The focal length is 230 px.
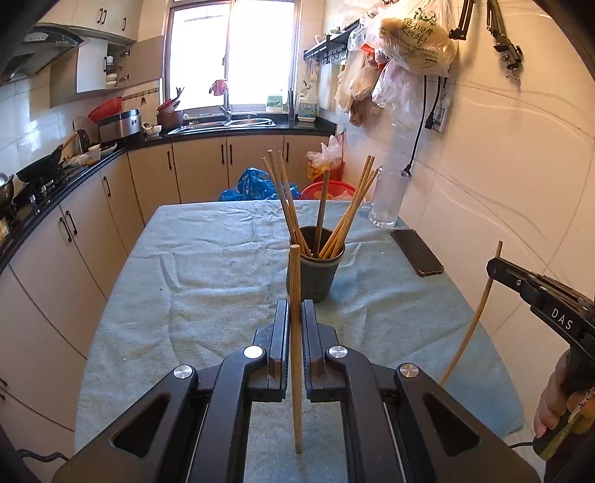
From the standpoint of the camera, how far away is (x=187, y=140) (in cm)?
123.2

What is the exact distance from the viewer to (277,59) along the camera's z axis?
1.471m

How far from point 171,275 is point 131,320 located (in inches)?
4.68

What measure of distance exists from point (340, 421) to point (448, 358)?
0.207 m

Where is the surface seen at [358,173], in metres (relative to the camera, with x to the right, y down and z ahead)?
(0.333, -0.392, 1.131)

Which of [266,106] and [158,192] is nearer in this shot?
[158,192]

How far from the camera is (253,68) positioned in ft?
4.869

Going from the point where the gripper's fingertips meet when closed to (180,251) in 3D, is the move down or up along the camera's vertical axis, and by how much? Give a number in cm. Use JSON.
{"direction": "up", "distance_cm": 2.6}

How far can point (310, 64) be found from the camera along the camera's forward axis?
1396 millimetres

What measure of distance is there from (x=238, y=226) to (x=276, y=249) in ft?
0.391

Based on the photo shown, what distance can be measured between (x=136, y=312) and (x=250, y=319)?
19.8cm

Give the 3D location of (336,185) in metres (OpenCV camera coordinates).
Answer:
(0.194, -0.293, 1.048)

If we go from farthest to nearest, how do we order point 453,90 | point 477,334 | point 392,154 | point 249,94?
point 249,94
point 392,154
point 453,90
point 477,334

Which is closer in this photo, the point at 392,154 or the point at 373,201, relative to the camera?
the point at 373,201

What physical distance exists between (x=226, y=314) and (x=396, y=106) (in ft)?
2.547

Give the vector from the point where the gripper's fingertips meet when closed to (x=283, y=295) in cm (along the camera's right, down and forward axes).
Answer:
(-1.9, 4.5, 24.3)

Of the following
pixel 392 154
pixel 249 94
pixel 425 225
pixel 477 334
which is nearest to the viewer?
pixel 477 334

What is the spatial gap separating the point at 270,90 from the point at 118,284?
76.41 inches

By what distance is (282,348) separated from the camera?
0.082m

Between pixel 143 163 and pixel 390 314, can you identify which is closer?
pixel 390 314

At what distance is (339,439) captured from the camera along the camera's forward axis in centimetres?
19.5

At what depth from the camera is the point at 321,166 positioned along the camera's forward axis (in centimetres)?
126.0

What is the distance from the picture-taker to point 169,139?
1.199 m

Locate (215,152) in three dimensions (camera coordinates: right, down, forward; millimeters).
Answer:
(-519, -612, 1323)

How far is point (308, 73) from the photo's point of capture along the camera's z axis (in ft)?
4.738

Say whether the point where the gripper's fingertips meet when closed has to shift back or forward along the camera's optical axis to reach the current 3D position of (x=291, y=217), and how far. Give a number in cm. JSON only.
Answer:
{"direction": "forward", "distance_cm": 17.1}

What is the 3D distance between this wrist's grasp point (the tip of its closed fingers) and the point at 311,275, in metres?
0.194
